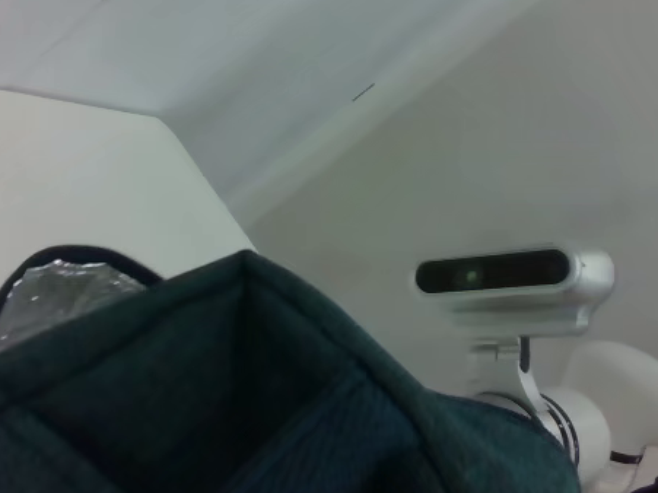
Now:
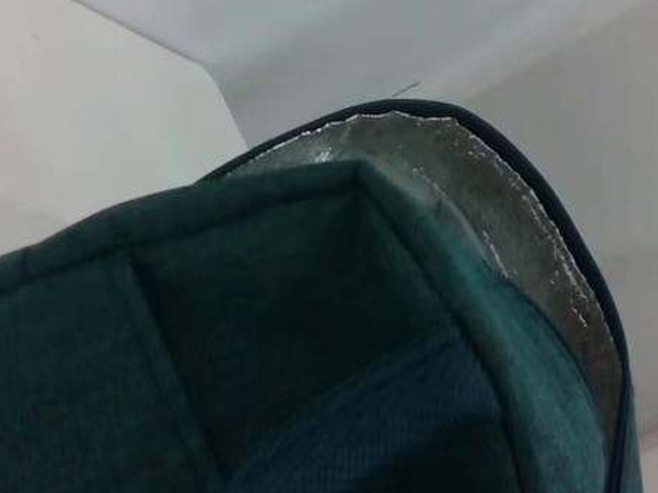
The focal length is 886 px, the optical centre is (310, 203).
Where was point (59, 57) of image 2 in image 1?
[12, 151]
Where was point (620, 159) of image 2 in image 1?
[583, 123]
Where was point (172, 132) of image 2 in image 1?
[133, 190]
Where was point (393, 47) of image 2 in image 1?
[339, 61]
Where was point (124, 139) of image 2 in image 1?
[85, 211]
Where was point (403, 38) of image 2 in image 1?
[347, 52]
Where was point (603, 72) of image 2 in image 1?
[553, 42]
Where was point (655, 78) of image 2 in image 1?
[604, 40]
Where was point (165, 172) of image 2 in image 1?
[129, 233]
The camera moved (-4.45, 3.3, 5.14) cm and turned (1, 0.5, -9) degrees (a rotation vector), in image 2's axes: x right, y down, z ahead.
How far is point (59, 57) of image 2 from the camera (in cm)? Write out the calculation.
Same point in image 1: (12, 151)
Lens distortion: small
Corrected for the turn = (12, 151) rotated by (-1, -0.5, 9) degrees = (14, 120)
Parallax in y = 120 - 57 = 63 px
Pixels from centre = 120 - 203 = -83 px
Depth = (focal length * move down - pixels from centre * move ahead) / parallax = (886 * 3.3 - (-83) * 5.14) / 63 = (2923.8 - (-426.62)) / 63 = 3350.42 / 63 = 53.2 cm
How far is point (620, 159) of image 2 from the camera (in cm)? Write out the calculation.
Same point in image 1: (583, 123)
Lens distortion: small
Corrected for the turn = (583, 123) rotated by (-1, -0.5, 9) degrees = (582, 182)
Parallax in x = 582 - 620 = -38 px
Pixels from centre = 582 - 310 = 272 px
Depth = (focal length * move right - pixels from centre * move ahead) / parallax = (886 * (-4.45) - 272 * 5.14) / (-38) = (-3942.7 - 1398.08) / (-38) = -5340.78 / (-38) = 140.5 cm
